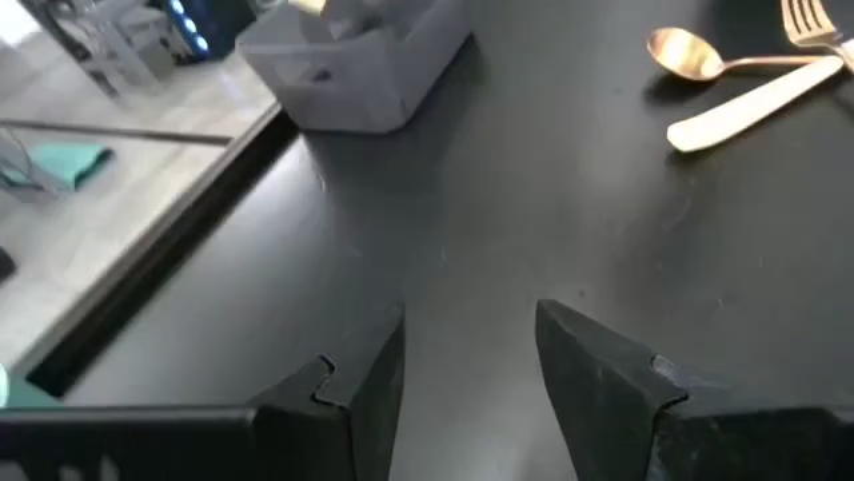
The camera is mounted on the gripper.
Tell me whether the gold fork is left or right of the end effector.
a) right
b) left
Answer: a) right
In the wrist view, how should the gripper be shifted to sit in line with the gold spoon?
a) 6.2 inches to the left / 3.1 inches up
b) 6.2 inches to the right / 3.1 inches up
c) 6.2 inches to the right / 3.1 inches down
d) 6.2 inches to the left / 3.1 inches down
Answer: b) 6.2 inches to the right / 3.1 inches up
If we only count the gripper's forward direction, how far is the gold spoon from the fingertips?
a) 14.6 inches
b) 42.9 inches
c) 8.5 inches
d) 25.0 inches
Answer: c) 8.5 inches
How far does the arm still need to advance before the fingertips are even with the gold fork?
a) 3.9 inches
b) 8.2 inches
Answer: b) 8.2 inches
Based on the hand-eye camera, up or down to aim at the gold fork?
a) up
b) down
Answer: a) up
